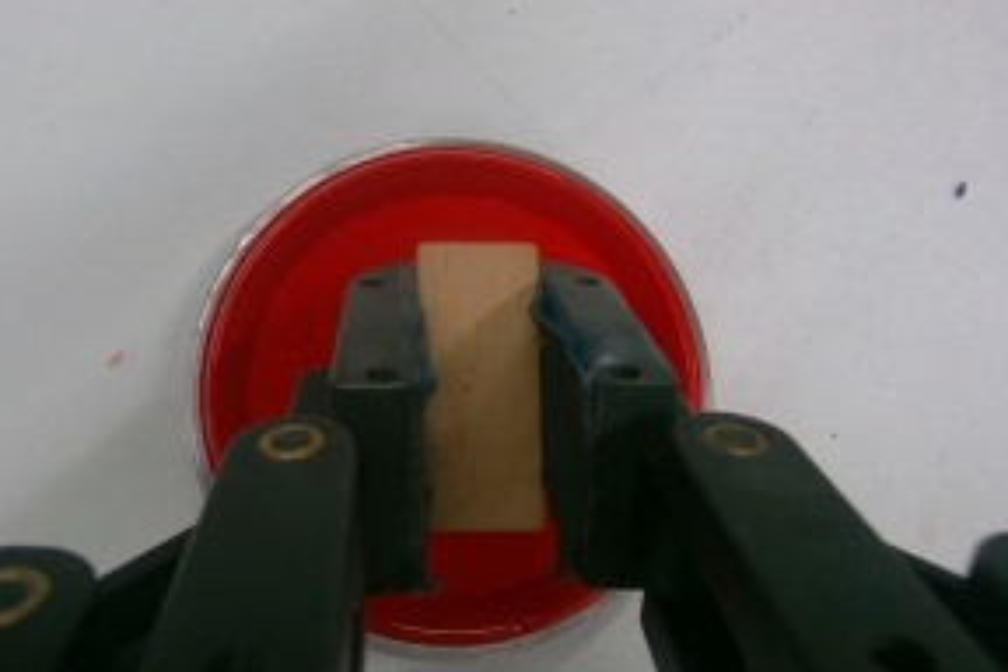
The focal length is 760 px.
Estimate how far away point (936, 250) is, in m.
0.14
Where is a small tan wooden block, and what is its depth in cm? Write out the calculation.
Location: (477, 278)
Endpoints: (477, 245), (485, 529)
Size in the image = √((485 − 477)² + (529 − 245)²) = 284 px
Physical size ≈ 3.9 cm
Depth = focal length × physical size ÷ size in the image = 760 × 3.9 ÷ 284 = 10.4 cm
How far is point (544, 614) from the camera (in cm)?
11.2
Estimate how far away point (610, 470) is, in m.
0.08
